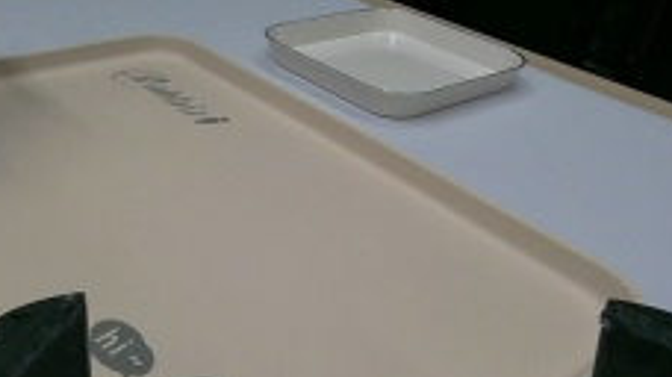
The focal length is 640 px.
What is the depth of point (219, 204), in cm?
30.9
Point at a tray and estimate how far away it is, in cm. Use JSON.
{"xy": [387, 57], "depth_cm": 49.1}
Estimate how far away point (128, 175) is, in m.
0.325
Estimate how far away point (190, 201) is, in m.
0.309
